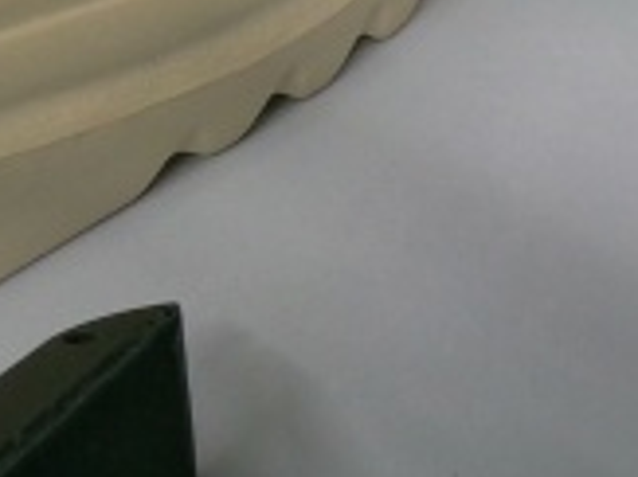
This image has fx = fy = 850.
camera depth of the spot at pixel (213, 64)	5.6 inches
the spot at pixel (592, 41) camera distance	5.6 inches
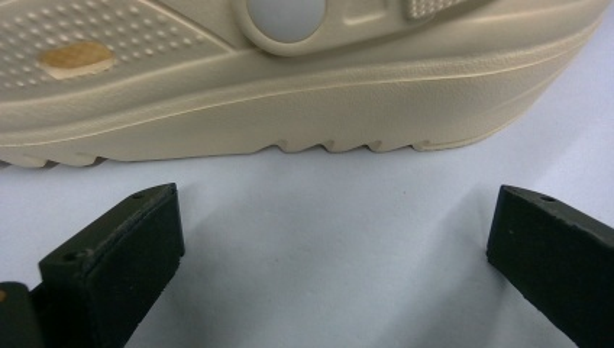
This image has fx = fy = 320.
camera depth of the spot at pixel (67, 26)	2.6 inches
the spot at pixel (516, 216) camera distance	3.0 inches
